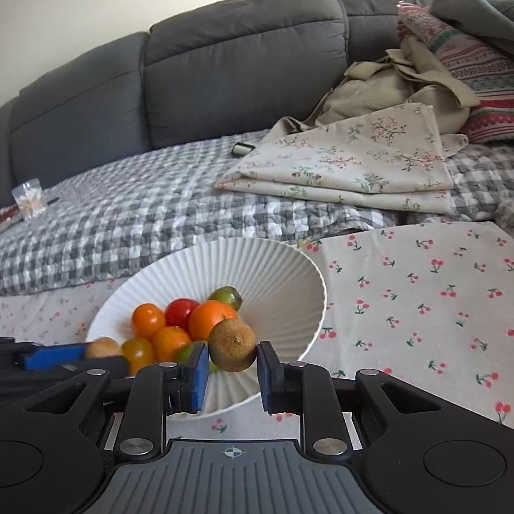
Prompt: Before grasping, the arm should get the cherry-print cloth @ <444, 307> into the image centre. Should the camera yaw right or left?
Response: Right.

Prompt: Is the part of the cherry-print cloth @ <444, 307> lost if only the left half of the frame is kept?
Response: Yes.

